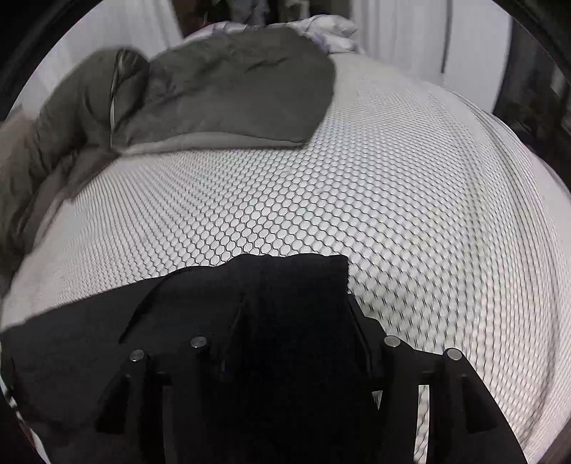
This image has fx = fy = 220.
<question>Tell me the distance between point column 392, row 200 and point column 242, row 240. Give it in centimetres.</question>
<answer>about 15.9cm</answer>
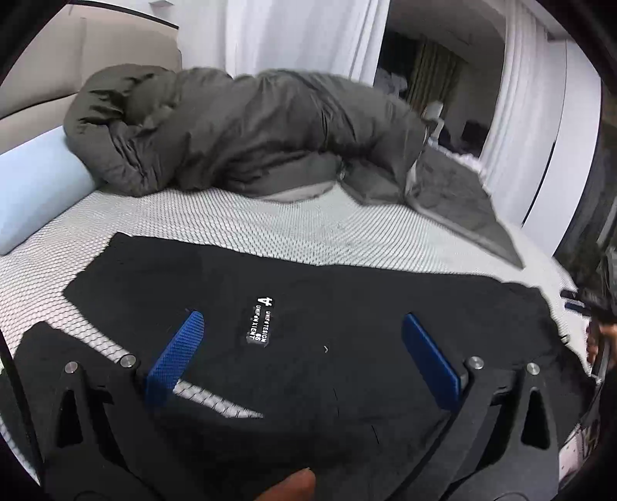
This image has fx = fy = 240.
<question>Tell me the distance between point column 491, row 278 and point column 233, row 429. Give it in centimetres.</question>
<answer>about 59.7cm</answer>
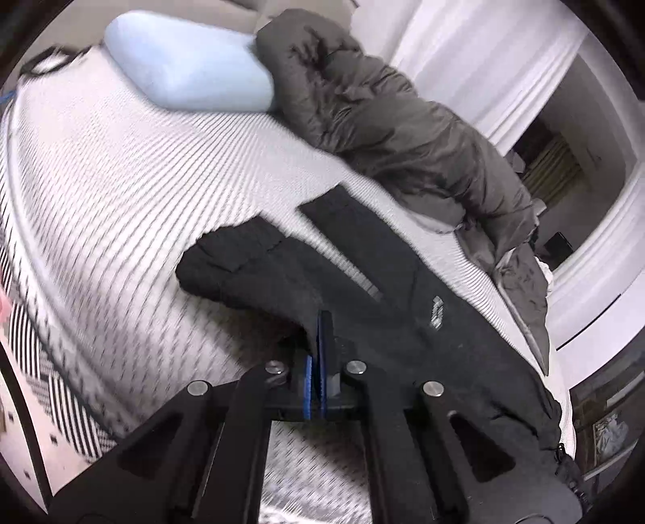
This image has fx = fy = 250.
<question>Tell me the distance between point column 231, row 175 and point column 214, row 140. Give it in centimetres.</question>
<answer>about 9.3cm</answer>
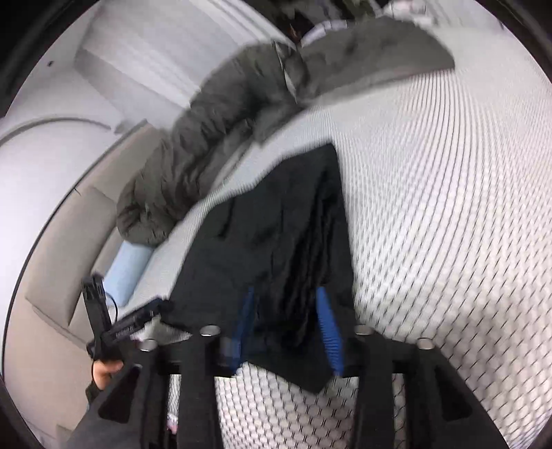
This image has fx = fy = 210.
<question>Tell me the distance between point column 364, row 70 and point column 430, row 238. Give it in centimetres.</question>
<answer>about 44.5cm</answer>
